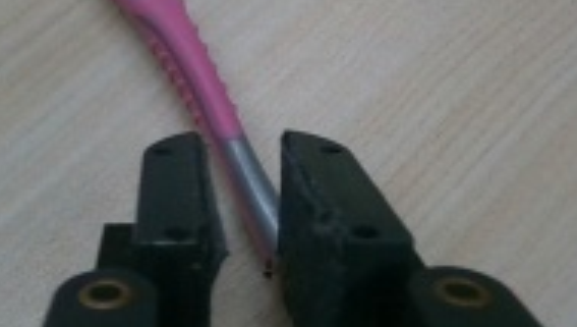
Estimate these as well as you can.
Prompt: Tell me whether pixel x=303, y=307 is closer to the camera than pixel x=511, y=233. Reply YES or NO.
Response: YES

Prompt: depth from camera for the toothbrush located at x=175, y=47
Answer in centimetres. Number only.
Response: 13.0

Prompt: Need depth of pixel x=7, y=135 from the camera. Answer in centimetres. Number only.
Response: 12.6

Prompt: Identify the one closer to the camera: pixel x=77, y=221 or pixel x=175, y=246.
Response: pixel x=175, y=246

Prompt: Given pixel x=383, y=218 and pixel x=172, y=25, return the one closer to the camera.
Response: pixel x=383, y=218

Prompt: I need the actual distance from the toothbrush located at x=175, y=47 to pixel x=7, y=135, not the on-screen one. Answer in centimetres. Number only.
Response: 3.8

Prompt: How far is pixel x=172, y=25 located from pixel x=77, y=221? Answer in centimetres. Number only.
Response: 4.3

